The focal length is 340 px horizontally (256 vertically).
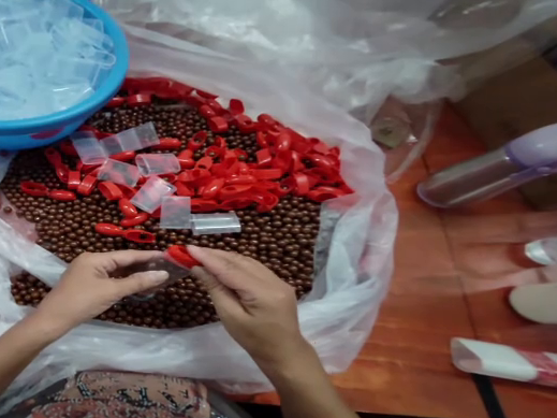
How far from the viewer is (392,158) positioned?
0.683 meters

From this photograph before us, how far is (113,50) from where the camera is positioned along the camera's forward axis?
42.7 cm

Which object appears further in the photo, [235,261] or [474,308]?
[474,308]

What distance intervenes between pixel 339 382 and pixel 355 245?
21.1cm

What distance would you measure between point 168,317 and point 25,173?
32.0 centimetres

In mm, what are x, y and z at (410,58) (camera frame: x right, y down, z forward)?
(146, -260, 651)

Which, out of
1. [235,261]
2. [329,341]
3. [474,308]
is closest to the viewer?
[235,261]

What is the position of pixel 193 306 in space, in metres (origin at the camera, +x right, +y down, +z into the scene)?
(-0.082, 0.143, 0.382)

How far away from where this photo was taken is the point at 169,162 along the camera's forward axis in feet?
1.480

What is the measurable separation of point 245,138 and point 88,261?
1.207ft

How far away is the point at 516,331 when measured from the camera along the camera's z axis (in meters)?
0.618

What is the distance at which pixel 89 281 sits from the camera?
0.776ft

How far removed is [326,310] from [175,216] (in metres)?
0.211

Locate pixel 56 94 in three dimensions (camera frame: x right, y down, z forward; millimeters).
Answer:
(-249, -197, 376)

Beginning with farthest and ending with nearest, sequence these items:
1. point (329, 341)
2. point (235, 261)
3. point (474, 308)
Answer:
point (474, 308), point (329, 341), point (235, 261)

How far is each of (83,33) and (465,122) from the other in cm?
63.2

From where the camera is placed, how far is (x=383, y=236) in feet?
1.612

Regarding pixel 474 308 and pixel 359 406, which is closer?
pixel 359 406

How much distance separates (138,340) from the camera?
31.4 centimetres

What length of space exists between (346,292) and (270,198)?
0.162 meters

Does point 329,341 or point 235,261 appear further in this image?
point 329,341

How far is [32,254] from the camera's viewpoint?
30.4 cm

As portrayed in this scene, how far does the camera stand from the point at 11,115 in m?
0.348
